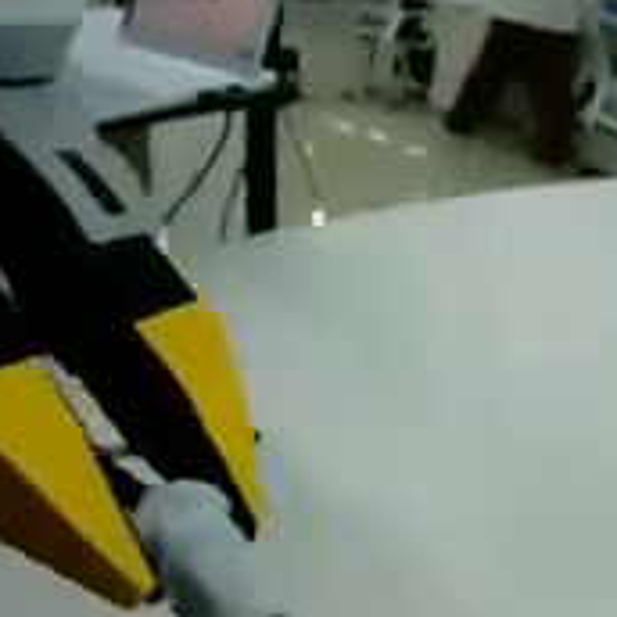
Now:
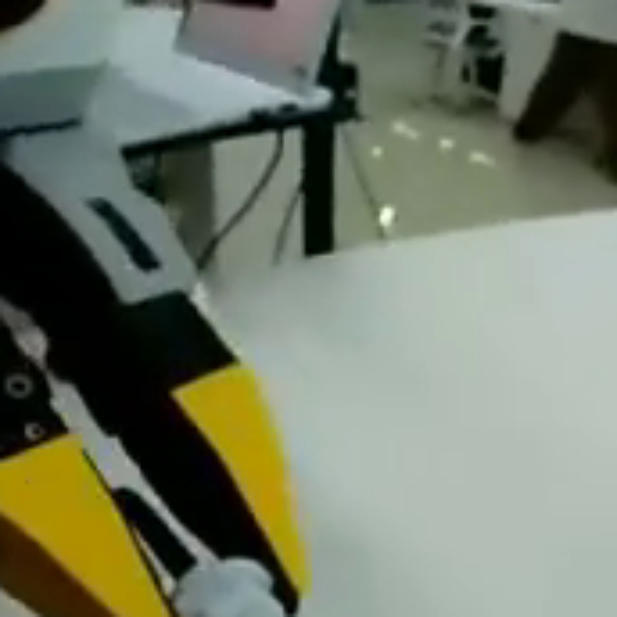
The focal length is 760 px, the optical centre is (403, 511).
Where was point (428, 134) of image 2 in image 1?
[361, 127]
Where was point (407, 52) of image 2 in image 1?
[339, 45]
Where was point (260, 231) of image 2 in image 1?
[204, 212]
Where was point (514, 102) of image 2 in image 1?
[446, 92]
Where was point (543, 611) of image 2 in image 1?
[501, 550]
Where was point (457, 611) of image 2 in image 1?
[419, 553]
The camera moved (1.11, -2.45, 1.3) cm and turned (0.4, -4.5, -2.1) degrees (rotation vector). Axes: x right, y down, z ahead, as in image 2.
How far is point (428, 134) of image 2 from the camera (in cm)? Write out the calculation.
In image 1: (361, 127)
Lens distortion: too large to triangulate
Estimated depth ~ 354.0 cm
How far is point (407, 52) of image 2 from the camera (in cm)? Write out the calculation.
In image 1: (339, 45)
Lens distortion: too large to triangulate
Estimated depth ~ 464.2 cm
